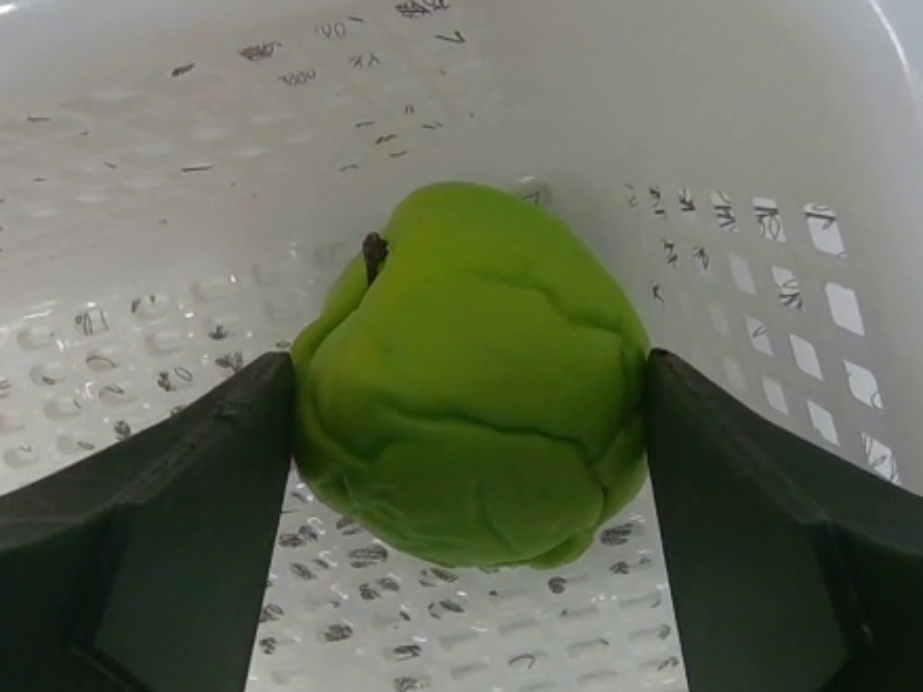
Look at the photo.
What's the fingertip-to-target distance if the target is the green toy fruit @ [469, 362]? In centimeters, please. about 2.7 cm
